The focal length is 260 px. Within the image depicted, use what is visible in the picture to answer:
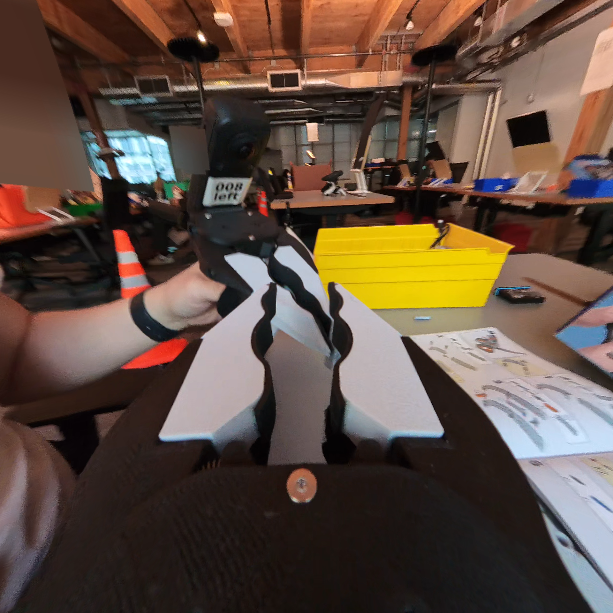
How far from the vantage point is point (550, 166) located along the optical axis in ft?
6.087

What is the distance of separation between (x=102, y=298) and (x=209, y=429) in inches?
117.29

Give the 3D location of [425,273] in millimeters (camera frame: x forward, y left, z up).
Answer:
(393, -182, 51)

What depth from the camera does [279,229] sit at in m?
0.245

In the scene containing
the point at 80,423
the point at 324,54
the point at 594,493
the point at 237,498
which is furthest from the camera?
the point at 324,54

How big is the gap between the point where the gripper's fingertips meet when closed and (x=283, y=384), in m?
0.169

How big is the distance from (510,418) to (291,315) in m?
0.202

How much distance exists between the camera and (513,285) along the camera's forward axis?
1.598 feet

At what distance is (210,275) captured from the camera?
18.6cm

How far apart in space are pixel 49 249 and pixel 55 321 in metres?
2.627

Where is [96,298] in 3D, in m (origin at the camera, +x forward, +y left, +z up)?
(2.392, 1.953, 0.076)

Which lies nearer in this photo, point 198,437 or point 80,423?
point 198,437

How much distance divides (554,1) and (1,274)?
563.2 cm

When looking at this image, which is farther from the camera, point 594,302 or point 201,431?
point 594,302

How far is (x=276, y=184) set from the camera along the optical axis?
292.3 centimetres

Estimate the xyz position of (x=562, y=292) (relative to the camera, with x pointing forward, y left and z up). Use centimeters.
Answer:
(45.2, -45.0, 2.4)

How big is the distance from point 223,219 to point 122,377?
1.257 ft

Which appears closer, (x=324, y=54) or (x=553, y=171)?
(x=553, y=171)

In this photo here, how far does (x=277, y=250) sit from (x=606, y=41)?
13.018 ft

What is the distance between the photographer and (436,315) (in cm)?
40.6

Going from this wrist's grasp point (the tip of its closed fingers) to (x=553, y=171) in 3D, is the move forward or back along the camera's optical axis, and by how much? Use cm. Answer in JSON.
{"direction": "forward", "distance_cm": 171.4}

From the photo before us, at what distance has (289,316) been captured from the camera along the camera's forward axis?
0.170 m

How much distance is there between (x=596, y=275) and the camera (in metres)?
0.512

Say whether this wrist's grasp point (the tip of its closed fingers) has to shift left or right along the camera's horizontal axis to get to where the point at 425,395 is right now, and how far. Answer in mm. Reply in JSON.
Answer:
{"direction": "right", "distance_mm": 35}

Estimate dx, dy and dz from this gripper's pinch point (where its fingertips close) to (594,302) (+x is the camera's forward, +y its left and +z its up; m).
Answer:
(0.116, -0.304, -0.009)

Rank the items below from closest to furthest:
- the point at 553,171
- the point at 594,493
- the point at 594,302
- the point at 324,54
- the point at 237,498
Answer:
the point at 237,498, the point at 594,493, the point at 594,302, the point at 553,171, the point at 324,54

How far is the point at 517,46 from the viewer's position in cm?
411.0
